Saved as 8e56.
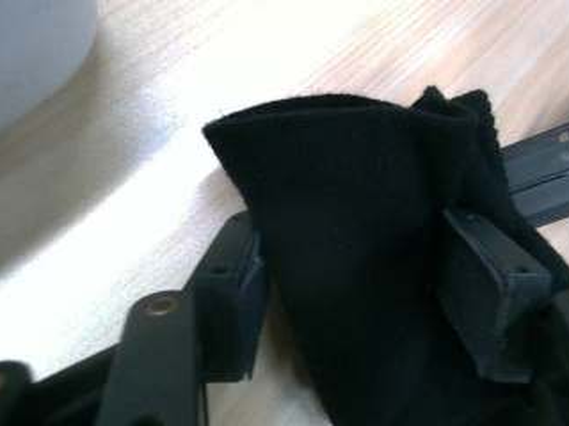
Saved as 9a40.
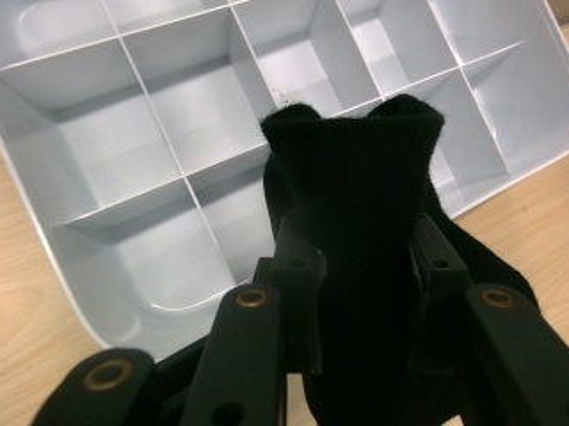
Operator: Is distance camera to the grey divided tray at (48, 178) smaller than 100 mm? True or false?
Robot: False.
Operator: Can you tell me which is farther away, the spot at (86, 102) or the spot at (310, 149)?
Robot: The spot at (86, 102).
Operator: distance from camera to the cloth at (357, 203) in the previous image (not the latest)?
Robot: About 79 mm.
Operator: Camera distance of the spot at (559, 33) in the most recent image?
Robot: About 229 mm.
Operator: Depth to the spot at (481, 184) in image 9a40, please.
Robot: About 248 mm.
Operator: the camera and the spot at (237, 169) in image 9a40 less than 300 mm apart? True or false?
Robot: True.
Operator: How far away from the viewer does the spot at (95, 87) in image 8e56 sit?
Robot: About 108 mm.
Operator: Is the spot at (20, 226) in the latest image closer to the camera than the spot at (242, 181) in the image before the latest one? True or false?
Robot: False.
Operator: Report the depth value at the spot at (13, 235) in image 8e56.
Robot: About 98 mm.
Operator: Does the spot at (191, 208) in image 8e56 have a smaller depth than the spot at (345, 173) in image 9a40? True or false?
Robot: False.
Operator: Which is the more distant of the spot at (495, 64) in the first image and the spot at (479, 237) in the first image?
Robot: The spot at (495, 64) in the first image.
